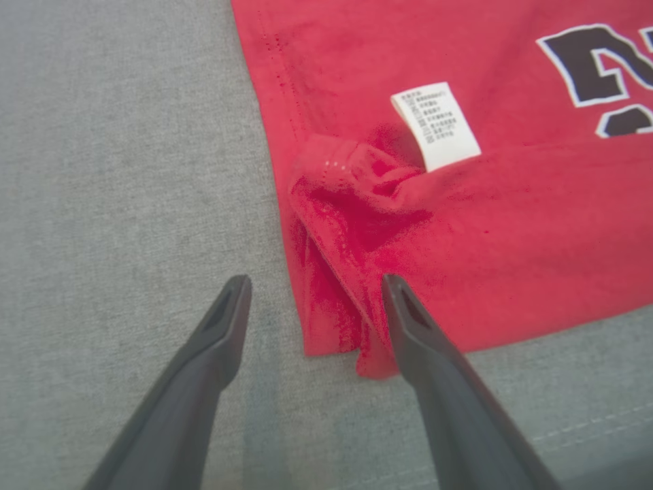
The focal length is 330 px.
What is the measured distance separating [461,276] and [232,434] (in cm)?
9.8

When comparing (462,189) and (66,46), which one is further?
(66,46)

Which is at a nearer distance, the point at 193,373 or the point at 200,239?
the point at 193,373

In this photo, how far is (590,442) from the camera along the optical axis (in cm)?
12.0

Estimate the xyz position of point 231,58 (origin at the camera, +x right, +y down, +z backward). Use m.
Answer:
(-0.047, -0.092, -0.162)

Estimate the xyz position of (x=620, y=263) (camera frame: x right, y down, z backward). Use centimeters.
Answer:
(11.2, 0.7, -12.7)

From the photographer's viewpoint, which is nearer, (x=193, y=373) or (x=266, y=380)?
(x=193, y=373)

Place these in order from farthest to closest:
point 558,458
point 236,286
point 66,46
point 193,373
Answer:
point 66,46
point 558,458
point 236,286
point 193,373

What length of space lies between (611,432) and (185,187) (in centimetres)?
18.9

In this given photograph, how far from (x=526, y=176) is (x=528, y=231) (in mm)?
22

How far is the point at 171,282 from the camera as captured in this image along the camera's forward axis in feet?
0.425

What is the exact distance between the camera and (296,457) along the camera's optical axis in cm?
11.6

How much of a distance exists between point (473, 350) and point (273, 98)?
0.434 ft

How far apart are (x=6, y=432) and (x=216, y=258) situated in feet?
0.317

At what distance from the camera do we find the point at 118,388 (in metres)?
0.120

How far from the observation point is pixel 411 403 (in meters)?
0.117

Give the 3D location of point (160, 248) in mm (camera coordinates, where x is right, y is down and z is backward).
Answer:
(-66, 2, -133)

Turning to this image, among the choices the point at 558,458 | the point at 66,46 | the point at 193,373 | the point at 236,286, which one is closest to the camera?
the point at 193,373

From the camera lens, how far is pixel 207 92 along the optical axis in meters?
0.155

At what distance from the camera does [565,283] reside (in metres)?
0.127

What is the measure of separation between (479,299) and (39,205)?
0.605 ft

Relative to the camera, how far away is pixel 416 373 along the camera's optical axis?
0.080 metres

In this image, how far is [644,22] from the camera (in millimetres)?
153
